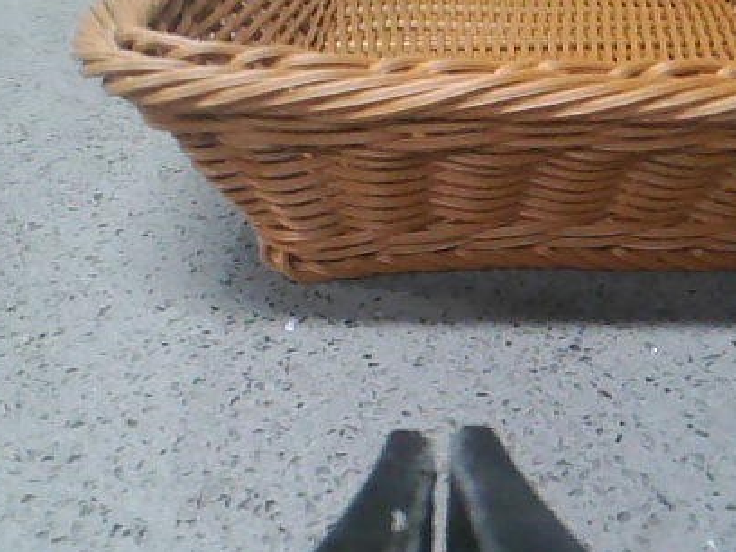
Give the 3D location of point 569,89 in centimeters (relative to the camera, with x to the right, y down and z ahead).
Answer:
(3.9, -3.6, 17.0)

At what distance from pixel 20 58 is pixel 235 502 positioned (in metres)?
0.263

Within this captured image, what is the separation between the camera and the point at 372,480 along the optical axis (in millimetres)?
95

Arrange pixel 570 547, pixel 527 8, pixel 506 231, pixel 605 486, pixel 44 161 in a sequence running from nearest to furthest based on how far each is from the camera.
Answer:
pixel 570 547
pixel 605 486
pixel 506 231
pixel 44 161
pixel 527 8

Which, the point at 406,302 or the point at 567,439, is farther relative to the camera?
the point at 406,302

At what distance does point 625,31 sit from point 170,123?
22.1 centimetres

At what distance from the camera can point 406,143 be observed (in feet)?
0.601

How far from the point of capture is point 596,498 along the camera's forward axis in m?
0.172

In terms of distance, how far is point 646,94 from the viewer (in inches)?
6.65

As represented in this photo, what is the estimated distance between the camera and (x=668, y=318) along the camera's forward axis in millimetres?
216

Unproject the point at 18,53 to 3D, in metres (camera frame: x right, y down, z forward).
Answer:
(-0.141, -0.091, 0.378)

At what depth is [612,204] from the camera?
0.682ft

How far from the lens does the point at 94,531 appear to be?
0.565 feet

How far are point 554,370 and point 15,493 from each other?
0.116 m

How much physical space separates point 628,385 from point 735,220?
0.163ft

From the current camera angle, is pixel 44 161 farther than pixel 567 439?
Yes

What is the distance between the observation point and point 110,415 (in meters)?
0.198

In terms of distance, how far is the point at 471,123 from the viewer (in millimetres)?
177

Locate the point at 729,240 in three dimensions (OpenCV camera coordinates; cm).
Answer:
(9.0, -0.9, 21.5)

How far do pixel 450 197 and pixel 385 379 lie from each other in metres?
0.045

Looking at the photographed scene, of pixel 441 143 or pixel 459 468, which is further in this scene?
pixel 441 143

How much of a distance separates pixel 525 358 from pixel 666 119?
0.213ft

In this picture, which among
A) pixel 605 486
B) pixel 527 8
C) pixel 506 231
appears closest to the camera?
pixel 605 486
